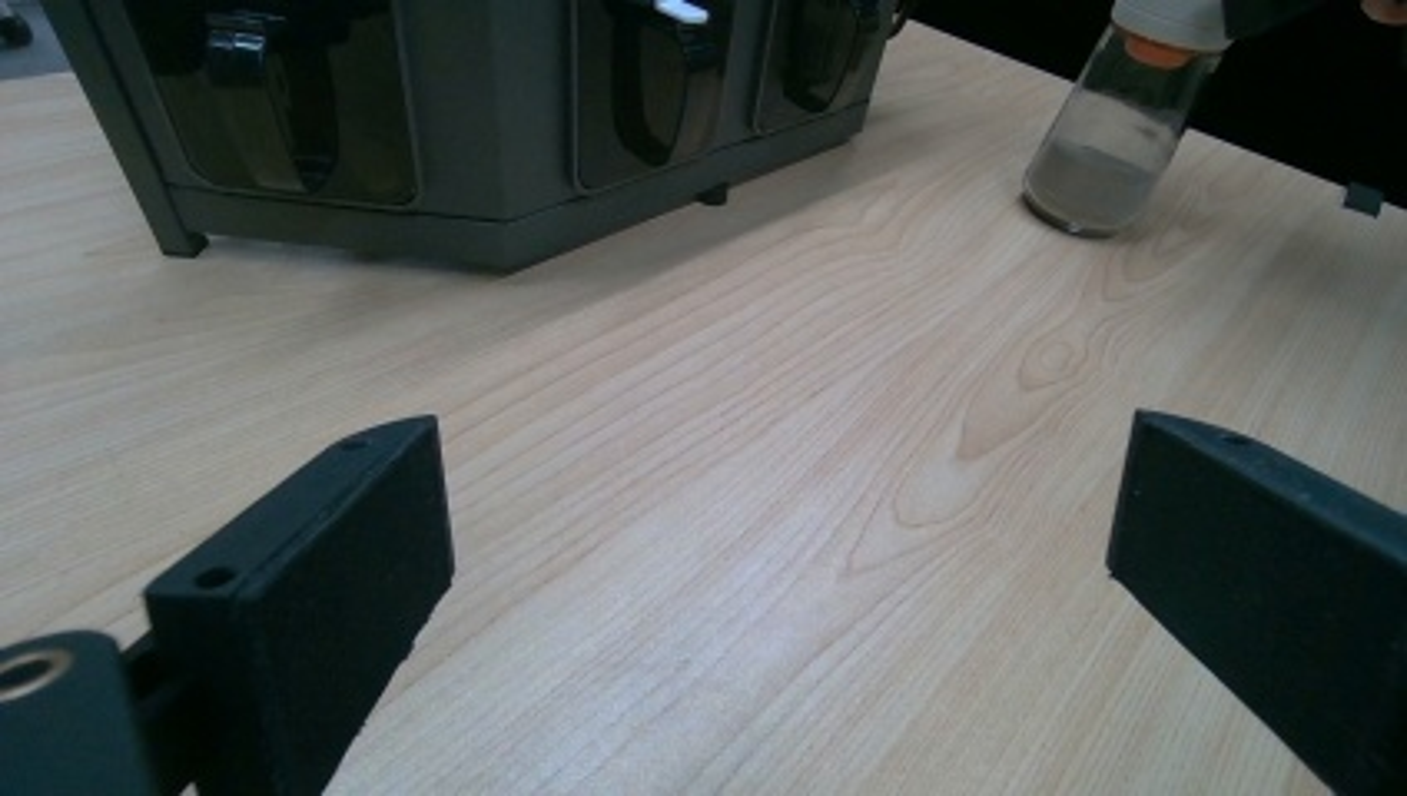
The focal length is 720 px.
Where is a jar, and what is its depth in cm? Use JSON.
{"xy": [1103, 140], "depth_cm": 34.9}
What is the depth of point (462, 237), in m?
0.282
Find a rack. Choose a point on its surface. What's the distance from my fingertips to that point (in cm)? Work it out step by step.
Where the fingertips would meet: at (765, 447), depth ≈ 11.4 cm
Rack: at (466, 127), depth ≈ 25.2 cm
Ahead = object depth - fingertip depth = 25.2 - 11.4 = 13.8 cm
Right of the fingertips ≈ -9.3 cm
Down from the fingertips ≈ -10.3 cm
Distance = √(ahead² + right² + down²) = √(13.8² + (-9.3)² + (-10.3)²) = 19.6 cm
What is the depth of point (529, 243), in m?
0.292
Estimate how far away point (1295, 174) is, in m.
0.490
